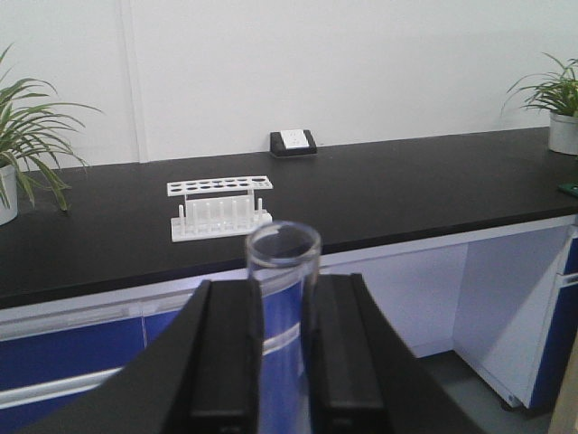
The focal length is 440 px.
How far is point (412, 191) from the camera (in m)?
1.187
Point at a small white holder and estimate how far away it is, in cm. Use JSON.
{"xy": [221, 216], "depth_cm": 96.1}
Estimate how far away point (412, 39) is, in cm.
160.1
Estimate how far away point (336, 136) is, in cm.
164.6
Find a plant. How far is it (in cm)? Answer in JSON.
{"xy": [554, 95], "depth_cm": 158.5}
